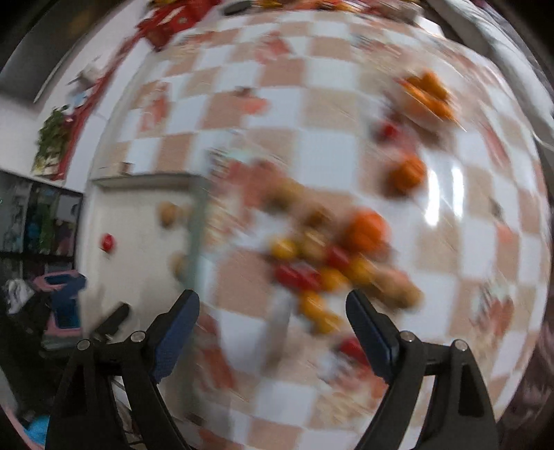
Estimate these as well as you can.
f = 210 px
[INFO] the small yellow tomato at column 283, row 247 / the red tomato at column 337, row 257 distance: 1.8 inches
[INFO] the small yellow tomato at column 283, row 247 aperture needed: 0.9 inches
